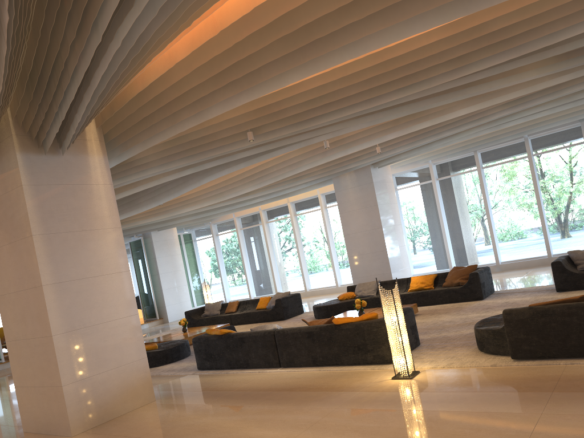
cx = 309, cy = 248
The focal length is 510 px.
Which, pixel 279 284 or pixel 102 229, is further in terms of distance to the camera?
pixel 279 284

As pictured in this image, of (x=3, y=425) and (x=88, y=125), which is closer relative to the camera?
(x=88, y=125)

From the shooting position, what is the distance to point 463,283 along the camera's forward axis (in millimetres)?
10500

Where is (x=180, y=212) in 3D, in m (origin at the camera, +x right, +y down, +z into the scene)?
(-3.89, -1.08, 15.26)

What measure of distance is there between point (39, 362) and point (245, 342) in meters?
2.84

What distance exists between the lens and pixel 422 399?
5.00 meters

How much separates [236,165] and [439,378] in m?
6.16

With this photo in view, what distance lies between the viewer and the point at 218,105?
20.2ft

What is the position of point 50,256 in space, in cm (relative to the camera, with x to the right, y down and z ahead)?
(-322, 11, 629)

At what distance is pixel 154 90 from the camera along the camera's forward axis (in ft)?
19.8

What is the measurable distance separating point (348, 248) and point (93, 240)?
28.0ft

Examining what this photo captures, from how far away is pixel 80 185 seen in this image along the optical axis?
267 inches

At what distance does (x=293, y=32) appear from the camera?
199 inches

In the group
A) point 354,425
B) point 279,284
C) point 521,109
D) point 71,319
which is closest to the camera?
point 354,425

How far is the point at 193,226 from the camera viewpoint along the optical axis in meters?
21.1

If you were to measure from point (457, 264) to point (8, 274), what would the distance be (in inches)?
477

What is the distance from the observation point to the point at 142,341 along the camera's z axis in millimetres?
7143

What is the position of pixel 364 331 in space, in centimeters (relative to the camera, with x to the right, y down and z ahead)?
(73, 110, 664)

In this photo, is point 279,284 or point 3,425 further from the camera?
point 279,284

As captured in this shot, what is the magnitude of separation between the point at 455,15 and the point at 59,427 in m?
6.46

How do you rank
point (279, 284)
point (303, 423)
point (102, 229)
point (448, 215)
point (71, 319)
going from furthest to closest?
1. point (279, 284)
2. point (448, 215)
3. point (102, 229)
4. point (71, 319)
5. point (303, 423)

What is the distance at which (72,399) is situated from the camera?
6.22m

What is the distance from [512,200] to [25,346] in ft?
40.7
